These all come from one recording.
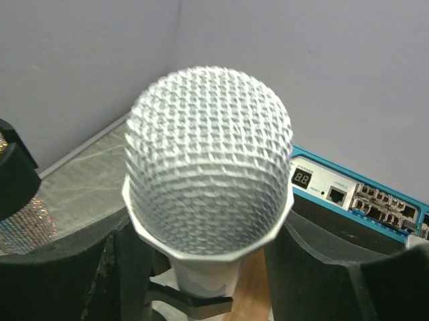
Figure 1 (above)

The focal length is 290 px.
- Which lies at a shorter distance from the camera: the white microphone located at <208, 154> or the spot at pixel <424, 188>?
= white microphone located at <208, 154>
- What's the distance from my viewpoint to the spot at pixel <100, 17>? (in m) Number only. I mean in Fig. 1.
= 0.482
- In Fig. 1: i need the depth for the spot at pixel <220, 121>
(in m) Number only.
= 0.072
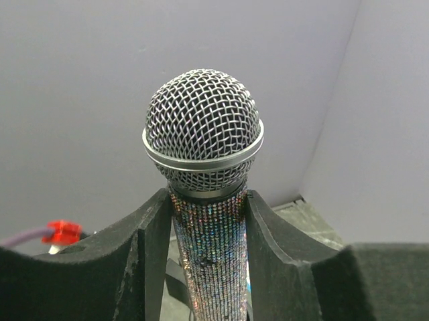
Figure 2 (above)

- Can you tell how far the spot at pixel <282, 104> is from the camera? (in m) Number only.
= 0.668
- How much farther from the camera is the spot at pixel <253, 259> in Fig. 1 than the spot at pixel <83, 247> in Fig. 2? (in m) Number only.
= 0.406
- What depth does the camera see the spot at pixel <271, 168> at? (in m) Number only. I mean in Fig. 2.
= 0.783
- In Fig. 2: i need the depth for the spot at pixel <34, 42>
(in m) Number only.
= 0.416
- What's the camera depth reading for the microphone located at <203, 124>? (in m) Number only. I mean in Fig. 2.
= 0.104
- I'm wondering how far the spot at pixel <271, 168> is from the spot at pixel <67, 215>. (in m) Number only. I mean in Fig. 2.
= 0.502
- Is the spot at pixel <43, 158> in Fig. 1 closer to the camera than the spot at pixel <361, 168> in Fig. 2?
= Yes.
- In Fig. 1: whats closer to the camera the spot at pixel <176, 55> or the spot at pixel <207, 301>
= spot at pixel <207, 301>
